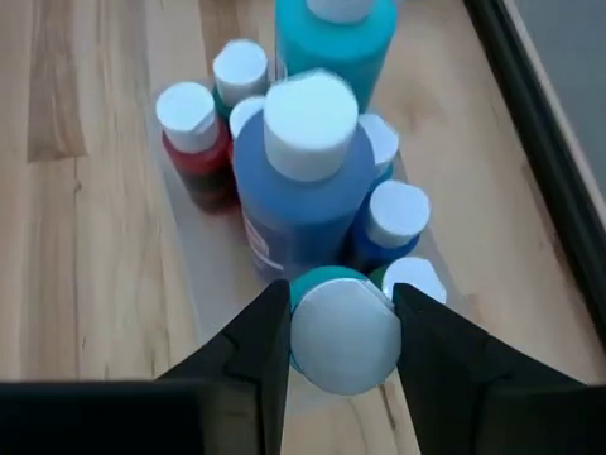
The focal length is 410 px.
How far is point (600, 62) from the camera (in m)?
1.425
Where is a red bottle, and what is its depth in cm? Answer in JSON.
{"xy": [193, 144], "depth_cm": 19.9}
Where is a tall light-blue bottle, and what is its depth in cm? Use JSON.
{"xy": [335, 36], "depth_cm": 15.9}
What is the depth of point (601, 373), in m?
0.261
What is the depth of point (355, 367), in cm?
9.6
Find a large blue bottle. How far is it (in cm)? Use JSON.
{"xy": [303, 177], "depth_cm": 13.2}
